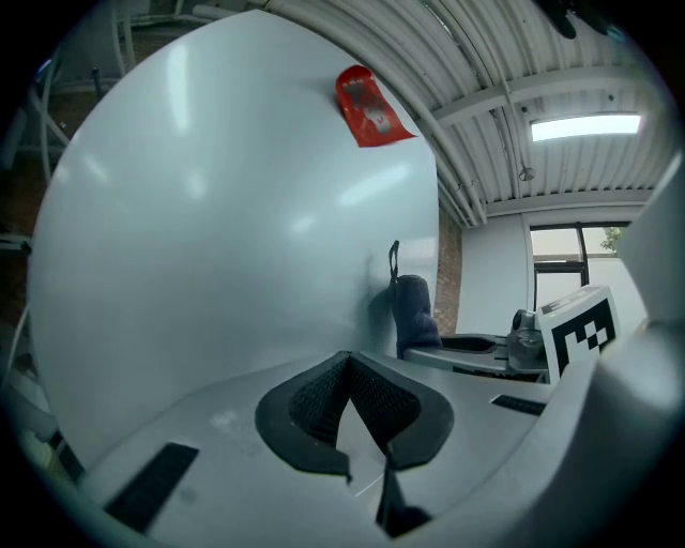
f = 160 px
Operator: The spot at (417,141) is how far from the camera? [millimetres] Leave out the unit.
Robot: 276
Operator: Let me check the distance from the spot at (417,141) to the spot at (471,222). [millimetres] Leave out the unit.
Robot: 2667
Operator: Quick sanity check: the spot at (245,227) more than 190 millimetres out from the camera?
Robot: No.
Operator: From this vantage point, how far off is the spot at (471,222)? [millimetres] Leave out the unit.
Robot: 2148
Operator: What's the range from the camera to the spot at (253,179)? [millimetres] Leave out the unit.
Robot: 99
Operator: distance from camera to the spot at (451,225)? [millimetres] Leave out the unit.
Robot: 2094
